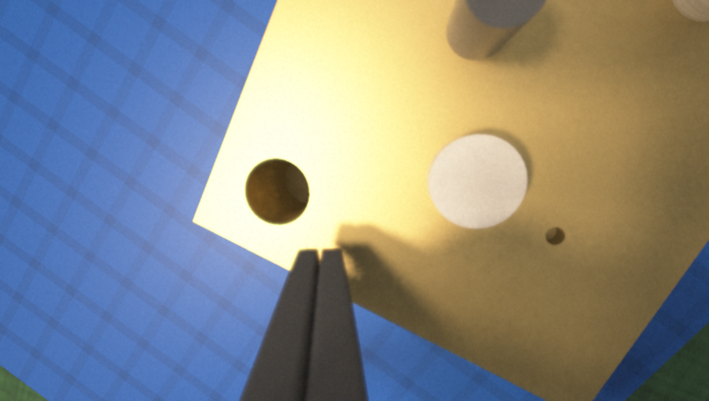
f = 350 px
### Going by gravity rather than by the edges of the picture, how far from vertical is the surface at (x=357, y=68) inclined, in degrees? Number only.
90

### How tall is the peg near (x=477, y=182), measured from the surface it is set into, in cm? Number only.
1

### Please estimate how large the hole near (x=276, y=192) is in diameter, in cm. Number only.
2

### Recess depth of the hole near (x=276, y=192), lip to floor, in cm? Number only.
4

